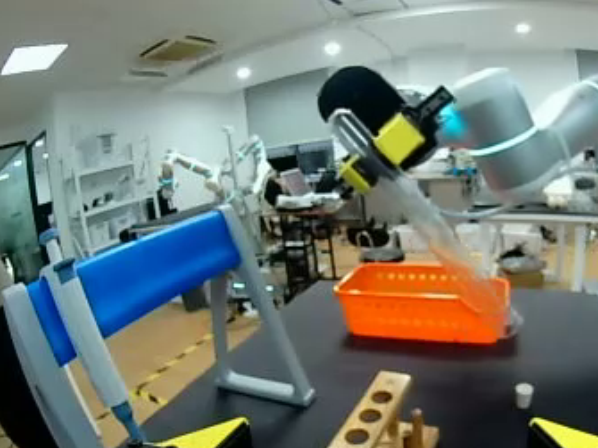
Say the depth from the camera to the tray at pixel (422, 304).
56.2 cm

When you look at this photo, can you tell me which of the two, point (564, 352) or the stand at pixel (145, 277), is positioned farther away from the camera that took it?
point (564, 352)

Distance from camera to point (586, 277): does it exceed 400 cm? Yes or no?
no

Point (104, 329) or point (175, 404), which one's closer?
point (104, 329)

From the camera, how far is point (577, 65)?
384.8 cm

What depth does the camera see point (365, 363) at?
55.1 cm

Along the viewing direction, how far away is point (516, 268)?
211.3 cm

